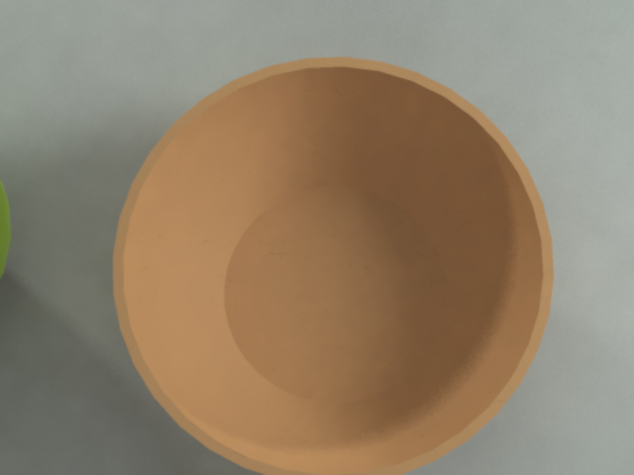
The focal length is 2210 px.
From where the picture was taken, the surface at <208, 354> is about 65 centimeters away.
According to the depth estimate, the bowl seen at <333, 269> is 66 centimeters from the camera.
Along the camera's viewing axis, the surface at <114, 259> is 63 centimeters out.
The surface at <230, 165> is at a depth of 66 centimeters.
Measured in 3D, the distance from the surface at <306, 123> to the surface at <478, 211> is 6 centimeters.
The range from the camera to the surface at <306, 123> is 66 centimeters.
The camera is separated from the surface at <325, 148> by 66 centimeters.
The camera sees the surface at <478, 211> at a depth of 65 centimeters.
